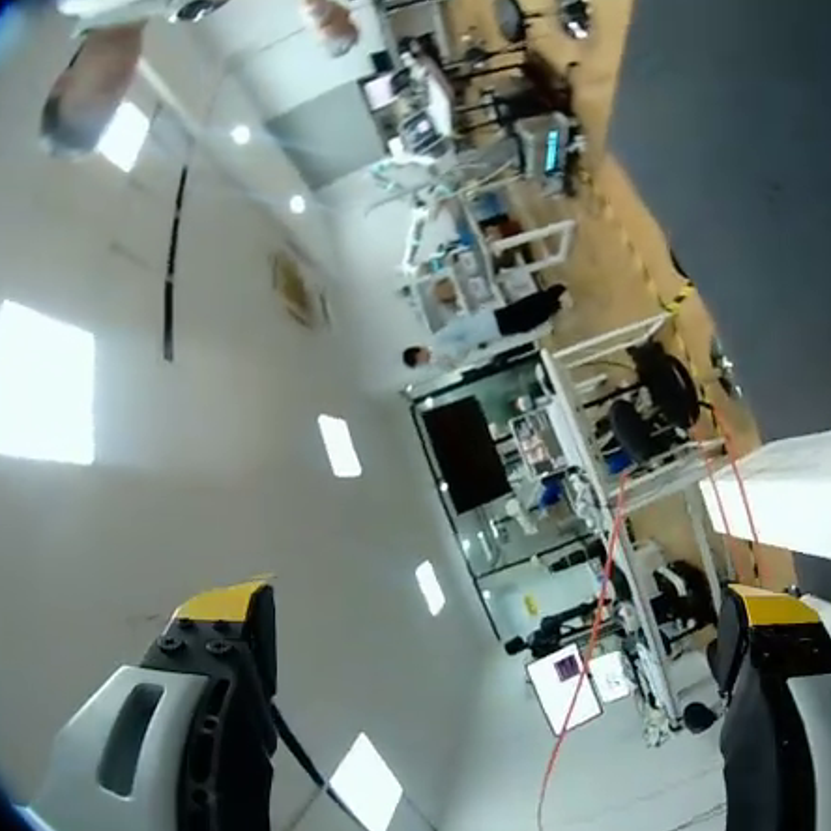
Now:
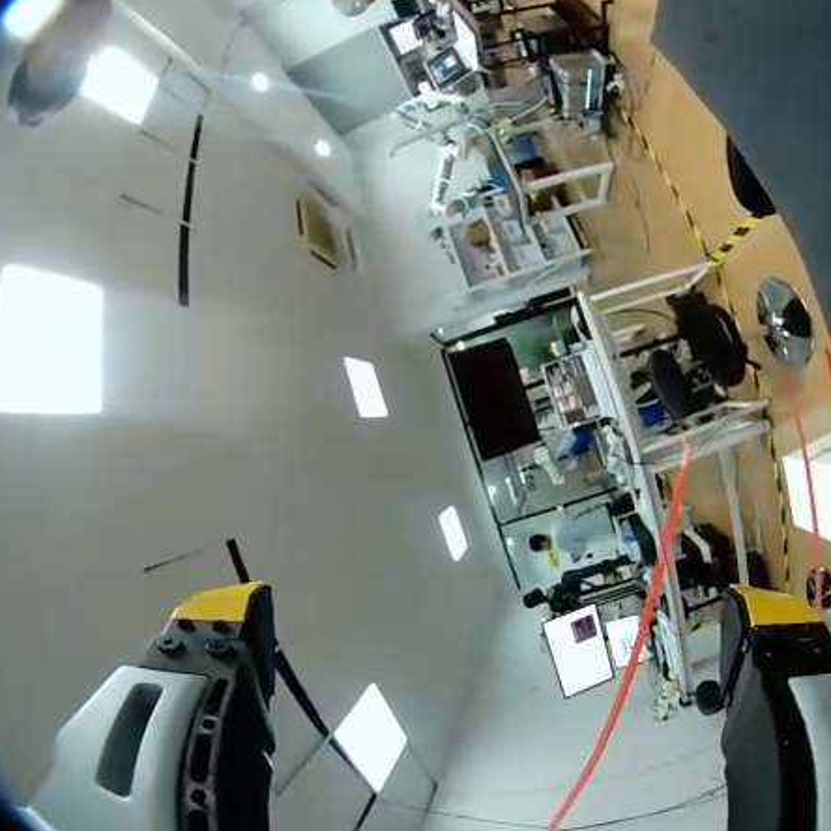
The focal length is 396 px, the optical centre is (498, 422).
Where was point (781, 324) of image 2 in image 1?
[730, 367]
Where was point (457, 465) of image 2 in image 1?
[430, 521]
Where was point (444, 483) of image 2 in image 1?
[419, 540]
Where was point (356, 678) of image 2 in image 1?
[347, 724]
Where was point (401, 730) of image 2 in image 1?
[396, 781]
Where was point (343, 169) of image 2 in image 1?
[316, 227]
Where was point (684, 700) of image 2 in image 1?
[673, 726]
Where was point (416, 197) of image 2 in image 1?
[387, 258]
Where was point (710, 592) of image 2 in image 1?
[688, 623]
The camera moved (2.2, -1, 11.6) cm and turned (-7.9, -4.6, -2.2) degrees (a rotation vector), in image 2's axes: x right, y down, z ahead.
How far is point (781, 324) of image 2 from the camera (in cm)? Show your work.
In image 1: (730, 367)
Lens distortion: too large to triangulate
Depth ≈ 123.7 cm
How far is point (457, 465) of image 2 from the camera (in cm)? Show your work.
In image 1: (430, 521)
Lens distortion: small
With the camera's turn undone = (430, 521) rotated by (7.9, 4.6, 2.2) degrees = (461, 462)
Disparity in x = 461 - 457 = 4 px, too small to triangulate
Depth ≈ 585.3 cm
